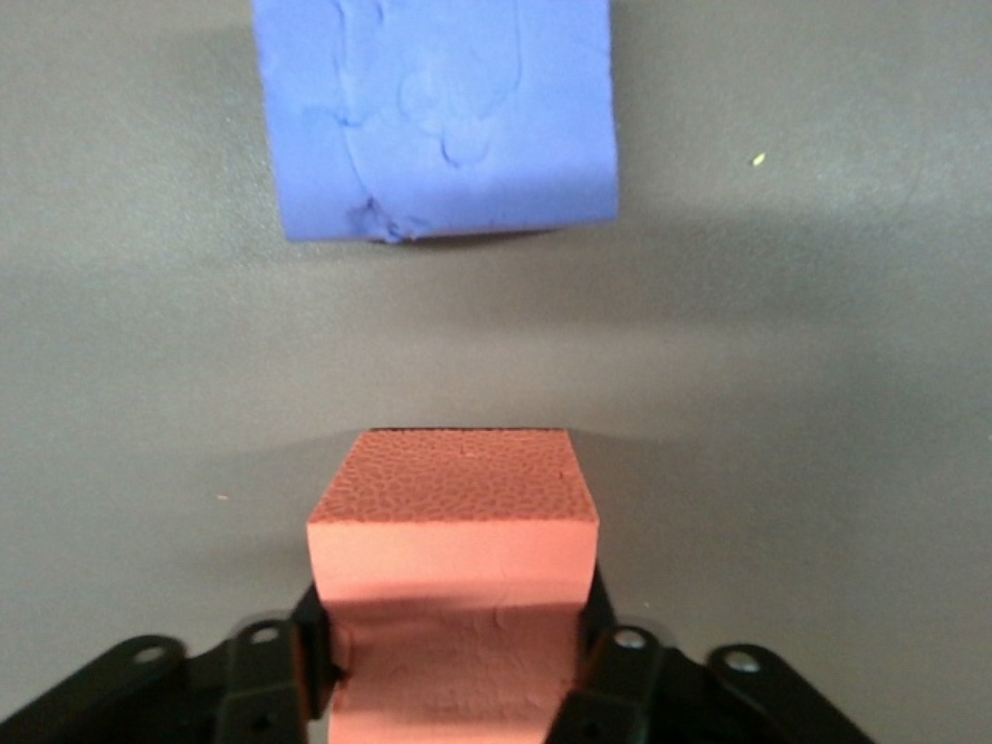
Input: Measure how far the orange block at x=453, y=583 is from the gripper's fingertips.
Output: The fingertips are 4.9cm from the orange block at x=453, y=583.
